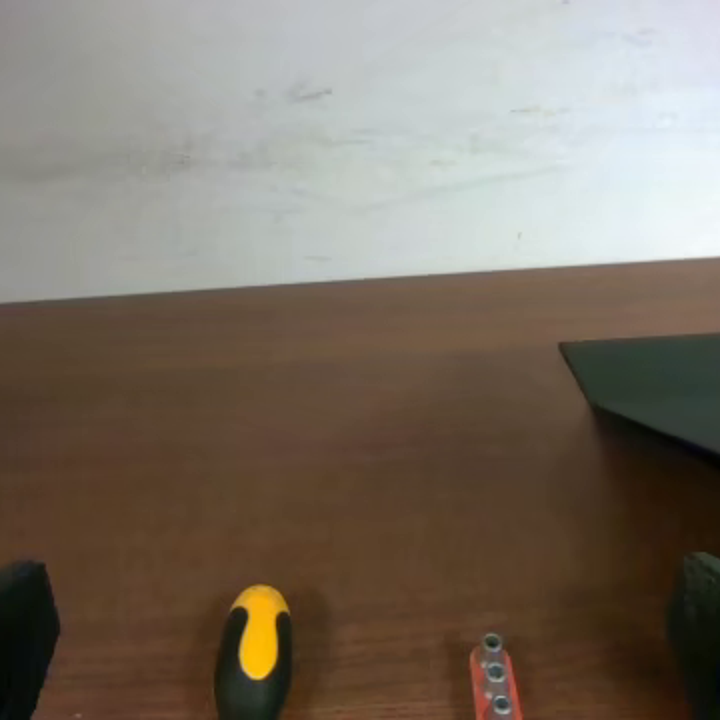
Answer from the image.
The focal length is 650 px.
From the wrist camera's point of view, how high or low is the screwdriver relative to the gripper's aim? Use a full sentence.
The vertical component of the screwdriver's offset from the gripper axis, in the wrist image, is 5.3 inches down.

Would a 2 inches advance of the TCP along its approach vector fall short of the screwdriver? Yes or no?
Yes

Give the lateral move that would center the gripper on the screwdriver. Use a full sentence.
The left/right gap between the gripper fingers and the screwdriver measures 1.6 inches to the left.

